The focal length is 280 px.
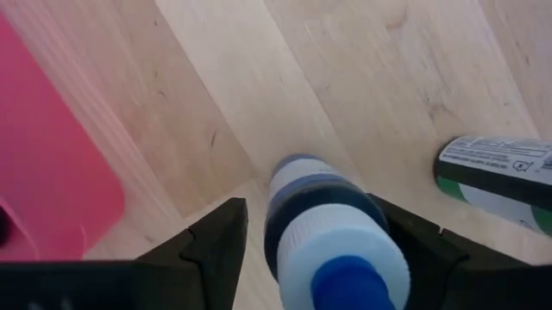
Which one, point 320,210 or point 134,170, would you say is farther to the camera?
point 134,170

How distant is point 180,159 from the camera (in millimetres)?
143

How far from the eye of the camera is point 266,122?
141 mm

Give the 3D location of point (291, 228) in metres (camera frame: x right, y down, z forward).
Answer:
(0.003, 0.017, 0.064)

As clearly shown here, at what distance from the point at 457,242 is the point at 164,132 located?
130 mm

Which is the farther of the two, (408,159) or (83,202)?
(408,159)

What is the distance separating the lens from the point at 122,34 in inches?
5.37

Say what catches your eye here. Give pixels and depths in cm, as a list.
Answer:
- blue-capped bottle [332,241]: 5.5 cm

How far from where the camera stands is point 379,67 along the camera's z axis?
138 millimetres

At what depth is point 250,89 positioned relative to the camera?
0.14m

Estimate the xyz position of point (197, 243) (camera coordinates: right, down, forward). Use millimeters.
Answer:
(-19, 20, 65)

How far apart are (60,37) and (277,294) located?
0.17m

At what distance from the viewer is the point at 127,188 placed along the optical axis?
144 millimetres

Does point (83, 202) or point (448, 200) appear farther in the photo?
point (448, 200)

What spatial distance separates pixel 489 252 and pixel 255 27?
12.7 cm

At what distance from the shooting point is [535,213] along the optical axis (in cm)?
9.4

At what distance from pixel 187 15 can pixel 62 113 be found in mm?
78

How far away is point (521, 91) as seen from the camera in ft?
0.46
